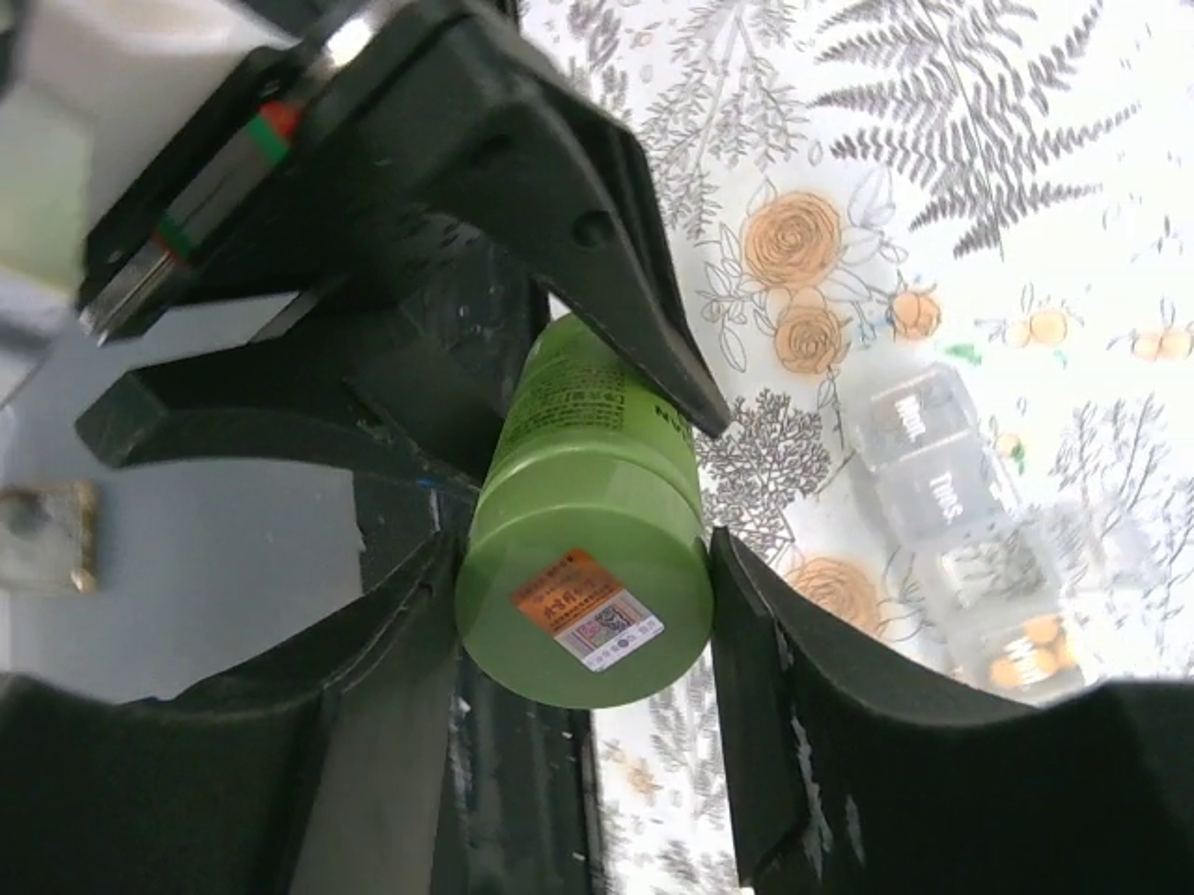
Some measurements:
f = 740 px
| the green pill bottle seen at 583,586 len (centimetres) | 7 |
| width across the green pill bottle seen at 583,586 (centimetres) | 4 |
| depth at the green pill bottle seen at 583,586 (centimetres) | 13 |
